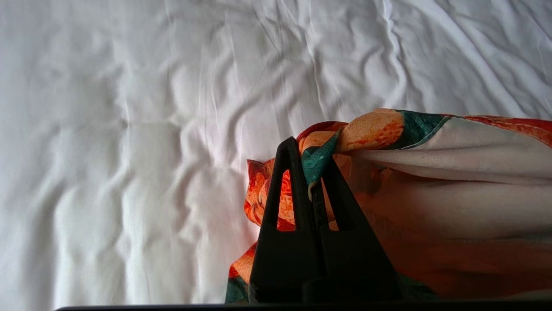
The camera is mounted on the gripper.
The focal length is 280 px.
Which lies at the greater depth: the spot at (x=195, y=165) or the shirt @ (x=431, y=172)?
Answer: The spot at (x=195, y=165).
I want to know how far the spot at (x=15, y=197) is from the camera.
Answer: Approx. 0.275 metres.
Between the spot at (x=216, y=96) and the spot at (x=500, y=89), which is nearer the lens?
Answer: The spot at (x=216, y=96).
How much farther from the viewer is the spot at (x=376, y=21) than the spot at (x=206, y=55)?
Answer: Approx. 0.053 metres.
